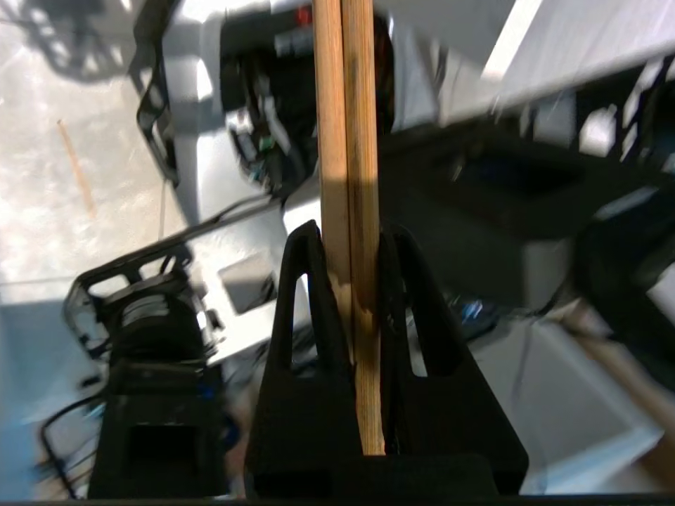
depth at the spot at 240,241: 46 cm
the spot at 38,267 distance from lens: 107 cm
depth separation the spot at 246,81 to the spot at 69,214: 34 cm
the spot at 155,477 z distance from camera: 29 cm
